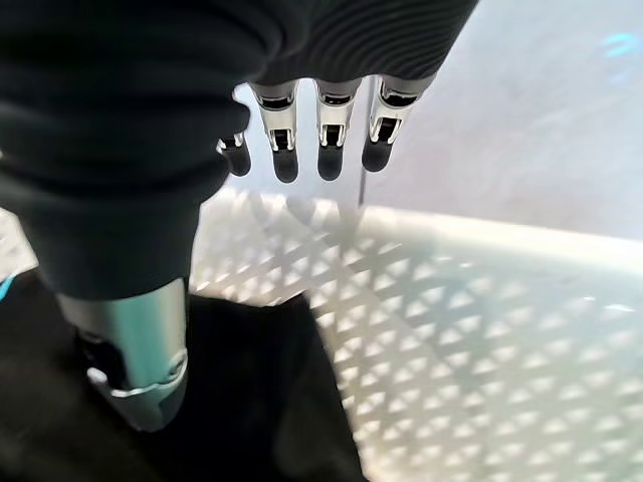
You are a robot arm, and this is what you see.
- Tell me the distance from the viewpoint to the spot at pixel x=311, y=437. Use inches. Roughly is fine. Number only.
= 7
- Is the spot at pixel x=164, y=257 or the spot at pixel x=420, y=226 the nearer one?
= spot at pixel x=164, y=257
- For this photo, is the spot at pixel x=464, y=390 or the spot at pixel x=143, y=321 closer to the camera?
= spot at pixel x=143, y=321
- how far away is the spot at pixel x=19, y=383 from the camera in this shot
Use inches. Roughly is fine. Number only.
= 5
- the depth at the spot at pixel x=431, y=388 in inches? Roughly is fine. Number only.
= 7
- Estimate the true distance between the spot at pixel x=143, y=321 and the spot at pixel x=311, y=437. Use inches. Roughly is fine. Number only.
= 6
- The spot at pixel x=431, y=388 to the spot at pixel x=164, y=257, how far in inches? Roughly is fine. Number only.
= 7
